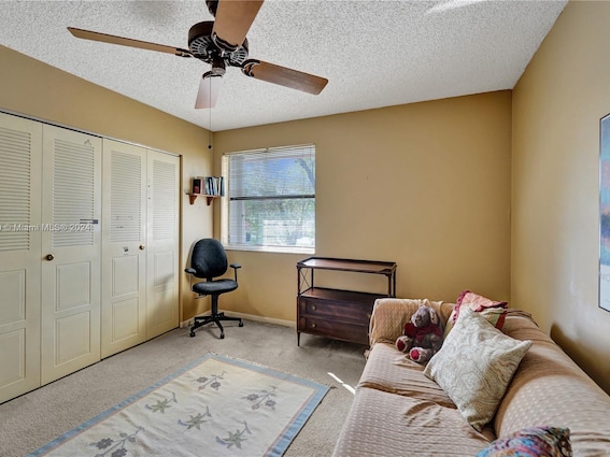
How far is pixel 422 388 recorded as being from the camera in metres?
1.58

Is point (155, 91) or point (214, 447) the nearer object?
point (214, 447)

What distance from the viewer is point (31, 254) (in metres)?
2.18

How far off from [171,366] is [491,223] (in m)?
3.21

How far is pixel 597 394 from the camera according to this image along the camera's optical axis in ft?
3.41

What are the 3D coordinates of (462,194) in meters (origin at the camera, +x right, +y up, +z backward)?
(1.51, 0.33, -2.86)

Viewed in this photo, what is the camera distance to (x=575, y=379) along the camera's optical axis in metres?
1.14

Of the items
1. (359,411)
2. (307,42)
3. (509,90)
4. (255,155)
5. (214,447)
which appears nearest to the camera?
(359,411)

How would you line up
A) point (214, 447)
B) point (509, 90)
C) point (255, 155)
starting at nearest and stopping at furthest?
point (214, 447) → point (509, 90) → point (255, 155)

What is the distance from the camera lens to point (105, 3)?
1586 mm

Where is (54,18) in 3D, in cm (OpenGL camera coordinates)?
(-151, 126, -171)

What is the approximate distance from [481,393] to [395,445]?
0.47 m

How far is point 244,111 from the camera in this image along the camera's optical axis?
3.21 meters

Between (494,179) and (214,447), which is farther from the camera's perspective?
(494,179)

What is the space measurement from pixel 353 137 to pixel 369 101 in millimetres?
412

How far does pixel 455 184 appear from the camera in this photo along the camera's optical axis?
2881 millimetres

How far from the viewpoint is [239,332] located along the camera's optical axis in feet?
11.1

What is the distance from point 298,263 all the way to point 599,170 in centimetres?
232

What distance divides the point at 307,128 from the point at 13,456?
350 centimetres

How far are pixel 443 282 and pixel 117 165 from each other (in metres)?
3.40

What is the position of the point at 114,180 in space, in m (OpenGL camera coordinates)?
(-1.85, 0.47, -2.78)

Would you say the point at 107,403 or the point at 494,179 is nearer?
the point at 107,403

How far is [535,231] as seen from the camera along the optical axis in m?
2.13
